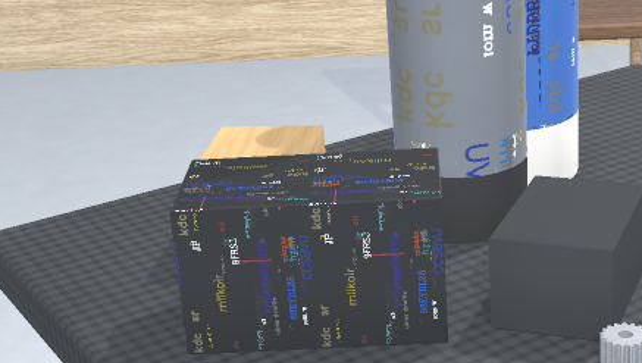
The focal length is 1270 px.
The segment joining the point at column 604, row 263 and the gear located at column 625, row 349 has a length of 41 mm.
The point at column 453, row 84 sits 673 mm from the camera.
A string stretched from the point at column 501, row 228 to the point at column 425, row 112 would measure 107 mm.
The point at column 558, row 274 appears at a camera distance of 586 mm.
The distance of the point at column 558, row 274 from the point at column 379, row 141 is about 308 mm.
The z-distance from the camera to the gear located at column 625, row 349 is 557 mm.
